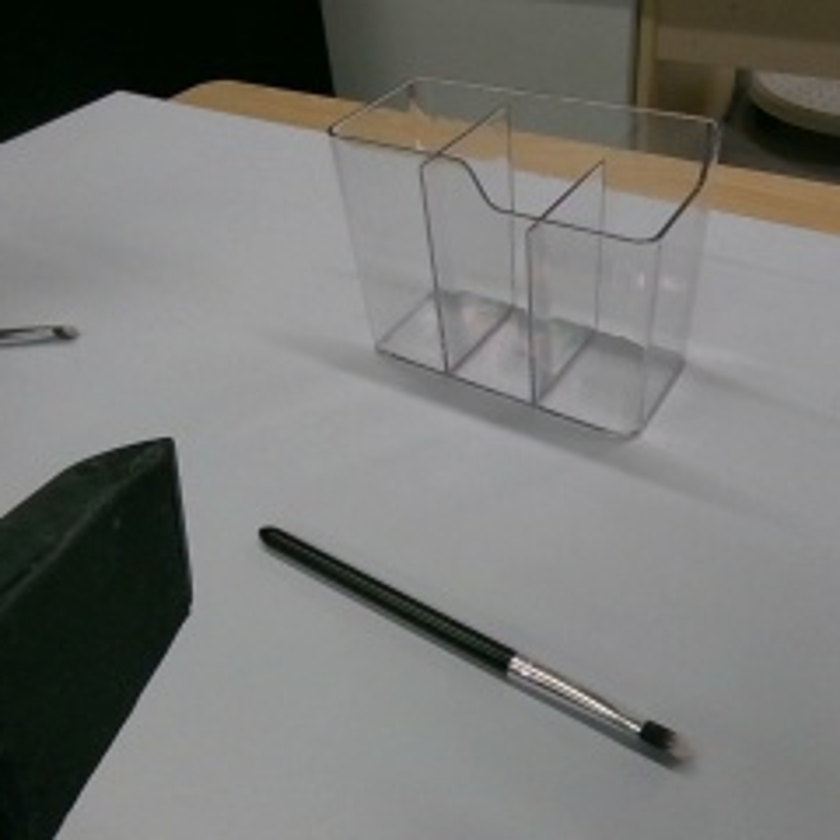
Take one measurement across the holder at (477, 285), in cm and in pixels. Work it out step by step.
Actual size ~ 11.2 cm
Opposite edges: (488, 385), (531, 94)
Size in pixels = sqrt((531 - 488)**2 + (385 - 94)**2) = 294 px
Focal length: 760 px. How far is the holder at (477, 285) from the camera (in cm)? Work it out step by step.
Depth = focal length * actual size / size in pixels = 760 * 11.2 / 294 = 29.0 cm
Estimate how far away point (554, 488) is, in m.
0.274
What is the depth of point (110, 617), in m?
0.071
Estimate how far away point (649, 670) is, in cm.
22.0
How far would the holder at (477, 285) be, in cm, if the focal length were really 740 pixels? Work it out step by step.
Depth = focal length * actual size / size in pixels = 740 * 11.2 / 294 = 28.2 cm
